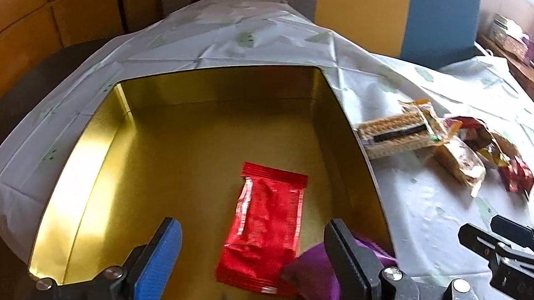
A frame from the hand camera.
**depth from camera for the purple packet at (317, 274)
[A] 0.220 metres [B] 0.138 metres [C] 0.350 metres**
[B]

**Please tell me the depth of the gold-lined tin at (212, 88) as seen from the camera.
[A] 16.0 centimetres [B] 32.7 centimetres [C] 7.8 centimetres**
[B]

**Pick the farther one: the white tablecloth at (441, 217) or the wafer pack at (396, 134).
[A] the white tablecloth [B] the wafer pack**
[B]

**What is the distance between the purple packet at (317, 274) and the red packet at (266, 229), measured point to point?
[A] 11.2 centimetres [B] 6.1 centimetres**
[B]

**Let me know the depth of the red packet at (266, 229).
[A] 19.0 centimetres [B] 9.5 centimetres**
[A]

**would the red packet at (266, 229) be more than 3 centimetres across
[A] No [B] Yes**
[B]

